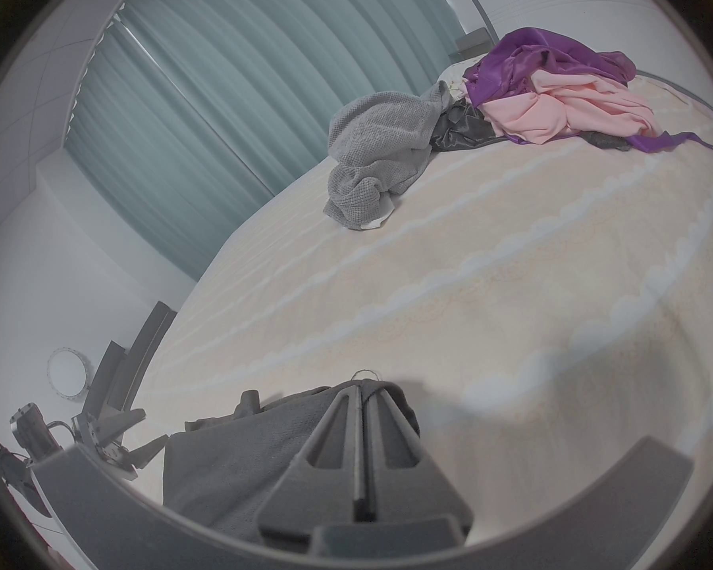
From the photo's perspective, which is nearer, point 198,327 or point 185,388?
point 185,388

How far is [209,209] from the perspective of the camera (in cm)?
148.1

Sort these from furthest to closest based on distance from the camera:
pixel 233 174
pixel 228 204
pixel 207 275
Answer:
pixel 228 204
pixel 233 174
pixel 207 275

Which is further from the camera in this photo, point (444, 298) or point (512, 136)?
point (512, 136)

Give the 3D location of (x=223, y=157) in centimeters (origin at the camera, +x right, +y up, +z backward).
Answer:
(-97.1, 92.6, -119.3)

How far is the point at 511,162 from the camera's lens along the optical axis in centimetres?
16.4

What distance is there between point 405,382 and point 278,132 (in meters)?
1.56

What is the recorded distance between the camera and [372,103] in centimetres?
22.9

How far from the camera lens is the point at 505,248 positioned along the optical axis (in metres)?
0.12

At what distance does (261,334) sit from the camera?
8.74 inches

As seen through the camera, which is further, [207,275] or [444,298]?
[207,275]

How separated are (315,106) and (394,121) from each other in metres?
1.22

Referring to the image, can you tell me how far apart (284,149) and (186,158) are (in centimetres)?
82.2

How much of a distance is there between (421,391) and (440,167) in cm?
25.7

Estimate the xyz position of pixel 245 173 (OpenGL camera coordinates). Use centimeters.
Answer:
(-82.6, 82.6, -129.7)

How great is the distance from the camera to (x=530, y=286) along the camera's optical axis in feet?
0.31

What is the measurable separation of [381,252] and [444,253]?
6.1 centimetres

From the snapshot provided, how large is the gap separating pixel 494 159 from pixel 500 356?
217mm

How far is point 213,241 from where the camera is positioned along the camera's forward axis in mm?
1725

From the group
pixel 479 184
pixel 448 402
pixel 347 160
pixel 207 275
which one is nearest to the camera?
pixel 448 402

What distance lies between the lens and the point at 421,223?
18.4 centimetres

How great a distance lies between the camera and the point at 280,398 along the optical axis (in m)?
0.15

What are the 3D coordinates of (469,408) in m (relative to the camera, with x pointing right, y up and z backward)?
(0.053, -0.058, -0.080)
